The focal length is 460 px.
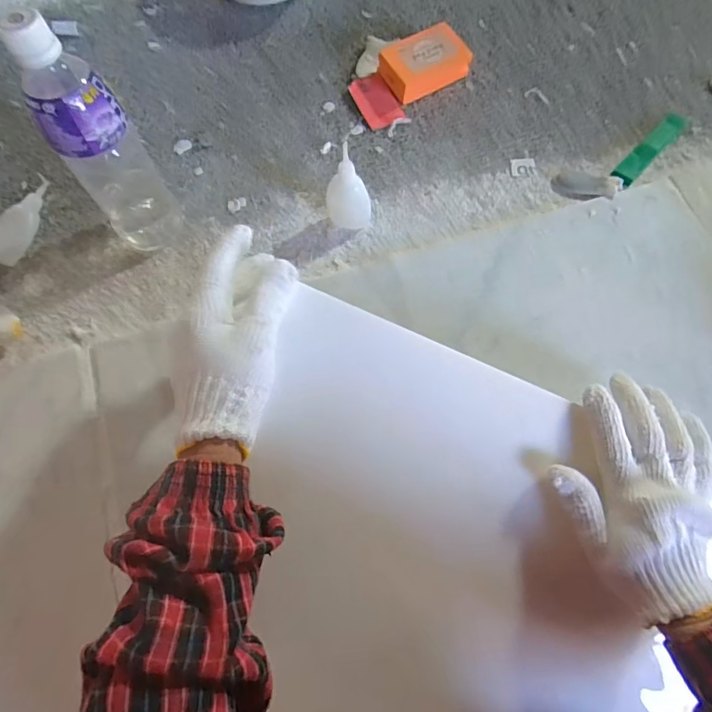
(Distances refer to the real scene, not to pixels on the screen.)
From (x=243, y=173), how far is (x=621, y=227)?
403 mm

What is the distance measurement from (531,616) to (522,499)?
95 mm

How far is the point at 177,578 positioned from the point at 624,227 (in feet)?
1.64

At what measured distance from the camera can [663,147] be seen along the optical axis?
0.51m

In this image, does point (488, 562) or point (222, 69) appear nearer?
point (488, 562)

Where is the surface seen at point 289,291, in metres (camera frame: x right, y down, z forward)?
(-0.045, -0.044, 0.312)

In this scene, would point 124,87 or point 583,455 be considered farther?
point 124,87

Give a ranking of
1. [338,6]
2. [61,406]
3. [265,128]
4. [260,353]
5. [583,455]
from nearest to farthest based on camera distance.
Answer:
[260,353] → [583,455] → [61,406] → [265,128] → [338,6]

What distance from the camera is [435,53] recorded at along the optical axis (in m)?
0.53

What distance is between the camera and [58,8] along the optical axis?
0.60m

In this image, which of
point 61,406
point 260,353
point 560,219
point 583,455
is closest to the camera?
point 260,353

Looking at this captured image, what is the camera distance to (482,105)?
54.0 centimetres

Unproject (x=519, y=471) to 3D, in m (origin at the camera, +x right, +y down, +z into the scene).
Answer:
(0.124, 0.088, 0.351)

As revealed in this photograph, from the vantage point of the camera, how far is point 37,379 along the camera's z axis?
422 mm

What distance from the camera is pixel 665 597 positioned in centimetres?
31.6

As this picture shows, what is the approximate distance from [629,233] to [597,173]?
0.08 m

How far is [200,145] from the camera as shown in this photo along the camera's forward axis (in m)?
0.52

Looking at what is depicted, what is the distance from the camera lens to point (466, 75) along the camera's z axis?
0.55 meters

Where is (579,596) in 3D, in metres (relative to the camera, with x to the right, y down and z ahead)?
(0.170, 0.183, 0.351)

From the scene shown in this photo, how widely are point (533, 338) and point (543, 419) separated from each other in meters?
0.11

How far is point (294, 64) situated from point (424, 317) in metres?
0.37

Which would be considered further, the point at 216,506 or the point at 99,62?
the point at 99,62

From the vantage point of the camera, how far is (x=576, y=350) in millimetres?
432
